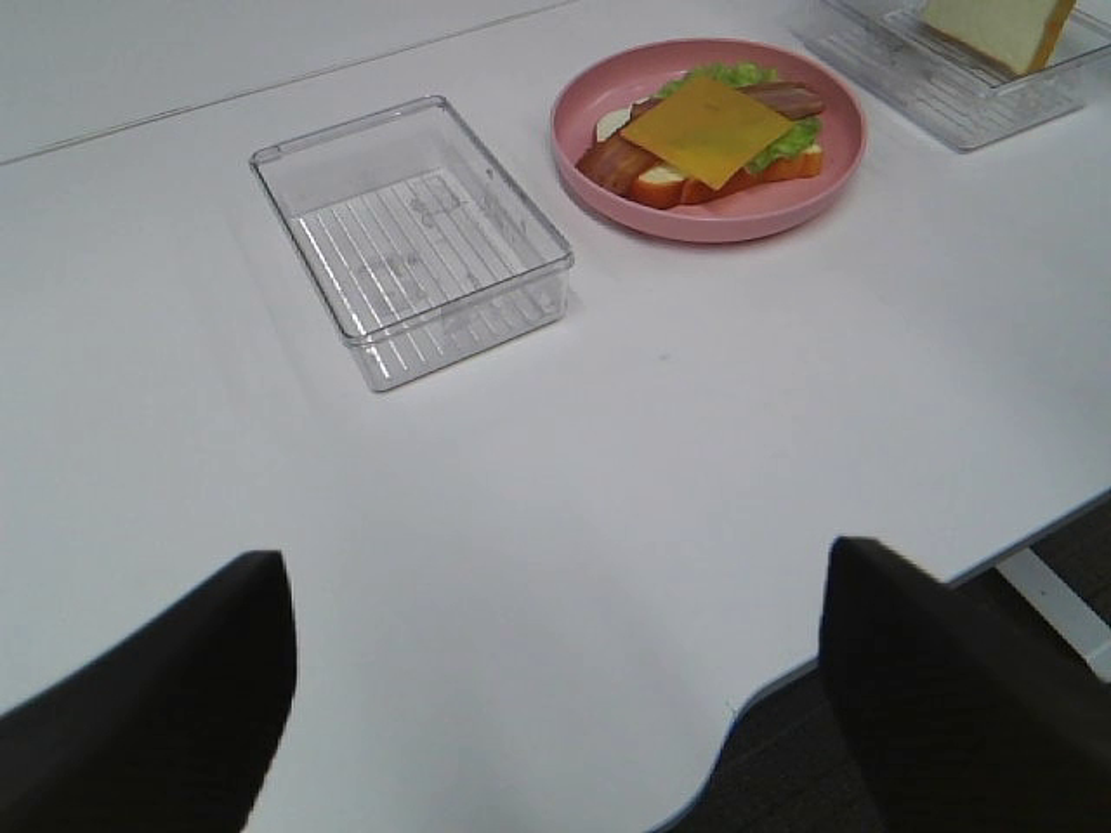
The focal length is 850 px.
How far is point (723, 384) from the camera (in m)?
0.465
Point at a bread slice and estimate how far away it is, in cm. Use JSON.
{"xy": [1016, 33], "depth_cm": 62.7}
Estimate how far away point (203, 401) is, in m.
0.470
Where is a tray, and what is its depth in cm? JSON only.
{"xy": [434, 261], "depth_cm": 53.8}
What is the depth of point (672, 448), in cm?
43.8
